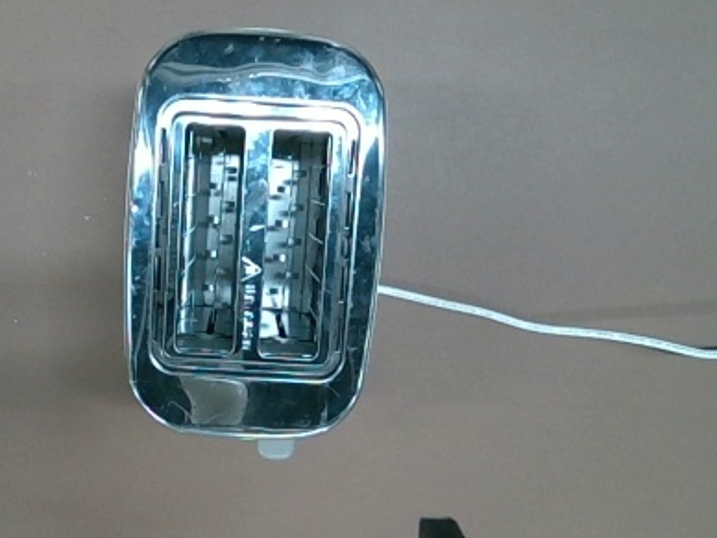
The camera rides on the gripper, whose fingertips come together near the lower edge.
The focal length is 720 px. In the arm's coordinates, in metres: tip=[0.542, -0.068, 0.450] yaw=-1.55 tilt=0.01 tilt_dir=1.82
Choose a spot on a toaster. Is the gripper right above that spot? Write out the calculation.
Toaster: at (255, 259)
Going straight down, the gripper lands at: (237, 314)
Error right in the picture: about 0.012 m
Error up in the picture: about 0.036 m
Picture right, in the arm's axes = (cos(yaw), sin(yaw)) = (cos(-1.55), sin(-1.55)) = (0.021, -1.000)
Picture up, in the arm's axes = (-sin(yaw), cos(yaw)) = (1.000, 0.021)
Move = error right * picture right + error up * picture up = 0.012 * (0.021, -1.000) + 0.036 * (1.000, 0.021) = (0.036, -0.011) m
Target = tip + move = (0.542, -0.068) + (0.036, -0.011) = (0.578, -0.079) m
Distance to move = sqrt(0.036^2 + (-0.011)^2) = 0.038 m
Lined up (within 0.02 m)? 0.038 >= 0.02, so no
